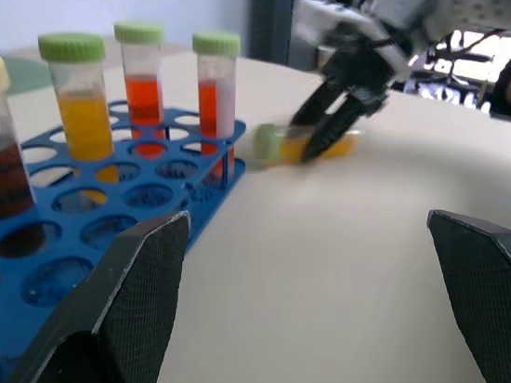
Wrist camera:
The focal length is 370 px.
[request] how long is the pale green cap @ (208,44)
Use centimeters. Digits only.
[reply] 3.3
